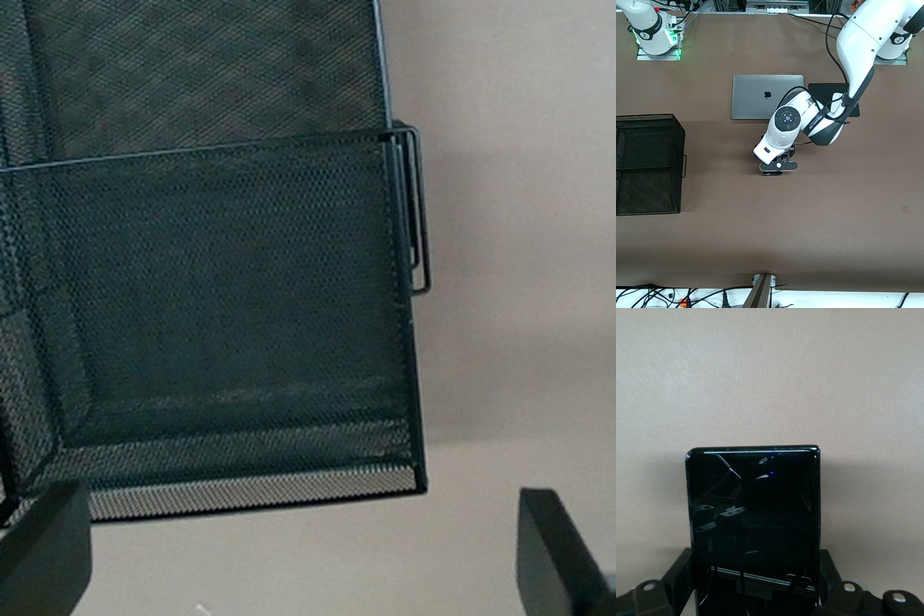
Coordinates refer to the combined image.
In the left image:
| distance, fingertips to the basket seen at (187, 276) | 38 cm |
